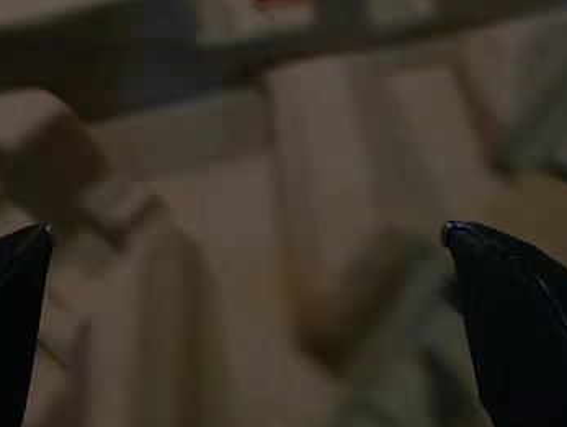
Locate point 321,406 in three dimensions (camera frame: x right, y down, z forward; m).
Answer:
(0.007, 0.036, 0.131)

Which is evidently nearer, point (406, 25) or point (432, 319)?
point (432, 319)

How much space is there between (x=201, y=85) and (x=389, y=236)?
0.315 ft

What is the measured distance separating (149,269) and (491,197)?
0.079m

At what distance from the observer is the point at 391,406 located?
136 mm

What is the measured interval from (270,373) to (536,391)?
0.059 m

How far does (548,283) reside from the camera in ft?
0.289

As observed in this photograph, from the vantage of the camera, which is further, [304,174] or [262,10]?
[262,10]

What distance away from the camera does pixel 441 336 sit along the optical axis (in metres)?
0.145

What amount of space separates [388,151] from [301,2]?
70mm

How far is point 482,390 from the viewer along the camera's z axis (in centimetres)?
10.1

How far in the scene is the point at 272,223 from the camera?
0.515 ft

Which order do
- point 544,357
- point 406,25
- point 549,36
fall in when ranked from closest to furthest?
point 544,357 < point 549,36 < point 406,25

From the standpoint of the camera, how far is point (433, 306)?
14.5 cm

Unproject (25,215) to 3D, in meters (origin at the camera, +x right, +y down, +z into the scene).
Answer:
(-0.076, 0.001, 0.187)

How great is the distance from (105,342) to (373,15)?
125 mm

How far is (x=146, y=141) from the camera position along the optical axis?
203 millimetres

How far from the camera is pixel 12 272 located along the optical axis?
8.5 cm

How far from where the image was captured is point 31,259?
93 mm

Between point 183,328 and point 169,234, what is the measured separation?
26 mm

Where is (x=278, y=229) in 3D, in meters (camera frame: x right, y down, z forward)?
(-0.002, 0.004, 0.155)

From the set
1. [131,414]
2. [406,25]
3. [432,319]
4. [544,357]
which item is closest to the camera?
[544,357]

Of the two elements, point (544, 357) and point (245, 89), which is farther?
point (245, 89)
